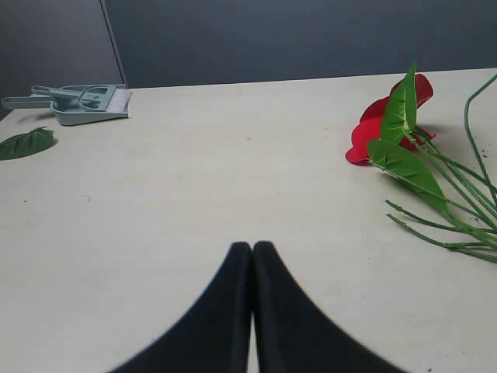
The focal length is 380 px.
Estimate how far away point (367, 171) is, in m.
0.43
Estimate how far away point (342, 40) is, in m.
0.75
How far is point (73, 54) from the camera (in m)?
0.86
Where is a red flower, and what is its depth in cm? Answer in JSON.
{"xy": [388, 120], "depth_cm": 39.8}
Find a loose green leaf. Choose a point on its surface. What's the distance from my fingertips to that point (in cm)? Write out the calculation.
Where the fingertips would meet: pixel (252, 271), depth ≈ 12.0 cm
Loose green leaf: pixel (25, 143), depth ≈ 49.8 cm
Ahead = object depth − fingertip depth = 49.8 − 12.0 = 37.8 cm
Right of the fingertips ≈ -28.8 cm
Down from the fingertips ≈ -6.5 cm
Distance = √(ahead² + right² + down²) = √(37.8² + (-28.8)² + (-6.5)²) = 48.0 cm
